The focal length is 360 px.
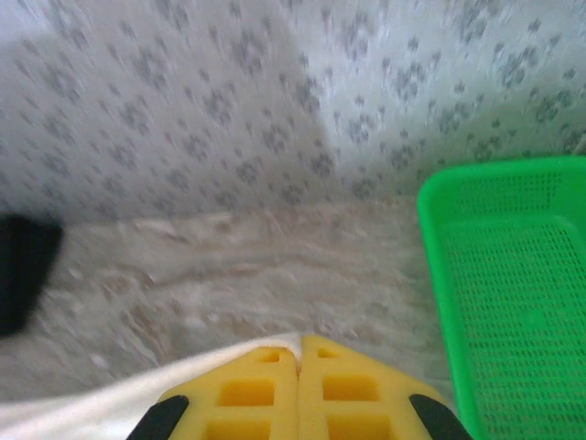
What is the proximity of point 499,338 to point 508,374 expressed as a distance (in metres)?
0.042

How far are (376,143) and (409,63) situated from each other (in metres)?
0.123

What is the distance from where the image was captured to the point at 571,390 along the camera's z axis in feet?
1.338

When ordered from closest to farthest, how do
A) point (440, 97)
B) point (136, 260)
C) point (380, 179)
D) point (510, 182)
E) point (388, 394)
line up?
point (388, 394) → point (440, 97) → point (510, 182) → point (380, 179) → point (136, 260)

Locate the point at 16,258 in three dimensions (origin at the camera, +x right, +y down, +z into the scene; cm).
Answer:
(-48.5, 6.7, 61.9)

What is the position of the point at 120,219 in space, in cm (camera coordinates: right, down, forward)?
(-33.0, -0.2, 67.6)

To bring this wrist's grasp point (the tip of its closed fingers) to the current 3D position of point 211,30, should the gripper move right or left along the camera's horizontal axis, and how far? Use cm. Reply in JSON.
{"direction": "left", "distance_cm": 8.5}

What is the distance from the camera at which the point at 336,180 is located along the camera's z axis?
1.842 ft

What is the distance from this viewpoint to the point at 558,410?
401 millimetres

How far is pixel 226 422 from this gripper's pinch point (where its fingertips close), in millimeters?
37

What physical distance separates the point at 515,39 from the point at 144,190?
1.798ft

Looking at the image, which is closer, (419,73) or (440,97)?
(419,73)

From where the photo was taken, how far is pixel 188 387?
0.220 ft

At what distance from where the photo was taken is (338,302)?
52.0 centimetres

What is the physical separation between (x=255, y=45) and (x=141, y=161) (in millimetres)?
266

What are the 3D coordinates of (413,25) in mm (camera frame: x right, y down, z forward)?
(118, -194, 352)

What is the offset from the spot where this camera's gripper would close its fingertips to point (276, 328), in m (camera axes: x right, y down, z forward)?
(-0.027, 0.121, 0.423)

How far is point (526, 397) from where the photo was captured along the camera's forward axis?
412mm

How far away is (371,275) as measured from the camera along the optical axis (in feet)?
1.747

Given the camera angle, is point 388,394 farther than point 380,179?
No

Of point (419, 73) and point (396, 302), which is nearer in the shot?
point (419, 73)

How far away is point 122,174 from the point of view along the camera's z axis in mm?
562

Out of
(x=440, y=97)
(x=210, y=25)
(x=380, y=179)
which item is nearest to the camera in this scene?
(x=210, y=25)

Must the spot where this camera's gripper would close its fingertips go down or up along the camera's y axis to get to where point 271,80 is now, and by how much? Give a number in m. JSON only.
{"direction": "up", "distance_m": 0.197}

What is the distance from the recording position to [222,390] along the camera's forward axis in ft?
0.225

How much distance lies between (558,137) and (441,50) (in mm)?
229

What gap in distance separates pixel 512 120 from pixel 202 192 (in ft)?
1.510
